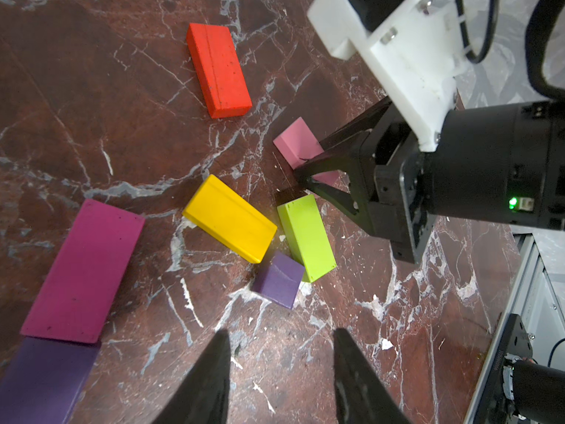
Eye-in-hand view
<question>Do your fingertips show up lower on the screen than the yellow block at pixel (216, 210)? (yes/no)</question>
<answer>yes</answer>
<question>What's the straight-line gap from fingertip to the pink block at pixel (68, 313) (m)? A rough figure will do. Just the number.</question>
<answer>0.10</answer>
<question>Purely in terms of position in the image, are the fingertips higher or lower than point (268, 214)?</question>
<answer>lower</answer>
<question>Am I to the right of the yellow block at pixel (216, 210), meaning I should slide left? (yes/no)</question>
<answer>yes</answer>
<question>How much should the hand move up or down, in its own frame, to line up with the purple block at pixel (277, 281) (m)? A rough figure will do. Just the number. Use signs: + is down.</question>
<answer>0.04</answer>
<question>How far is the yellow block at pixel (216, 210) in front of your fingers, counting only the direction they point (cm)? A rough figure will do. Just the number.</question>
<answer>8</answer>
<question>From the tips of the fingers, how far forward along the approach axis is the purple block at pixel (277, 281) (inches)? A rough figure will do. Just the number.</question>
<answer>3</answer>
